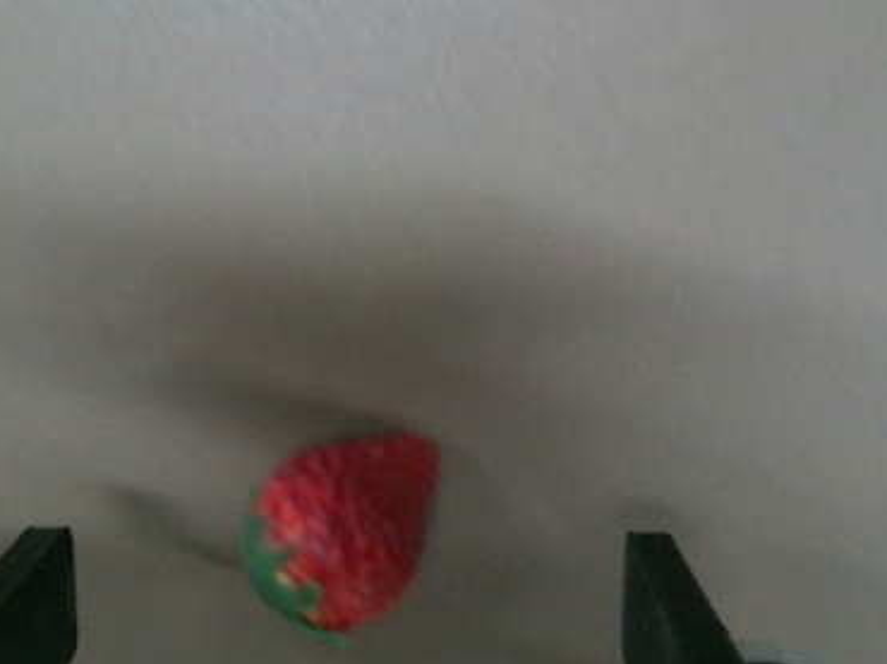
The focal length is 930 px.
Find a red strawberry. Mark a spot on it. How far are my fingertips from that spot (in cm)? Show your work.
Where the fingertips would meet: pixel (352, 551), depth: about 16.4 cm
Red strawberry: pixel (336, 526), depth: about 15.6 cm
Forward = object depth - fingertip depth = 15.6 - 16.4 = -0.8 cm
Right of the fingertips: about -0.2 cm
Down from the fingertips: about -0.7 cm
Distance = sqrt(forward^2 + right^2 + down^2) = sqrt((-0.8)^2 + (-0.2)^2 + (-0.7)^2) = 1.1 cm
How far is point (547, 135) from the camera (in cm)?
17.1
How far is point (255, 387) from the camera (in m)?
0.173
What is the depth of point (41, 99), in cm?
16.6
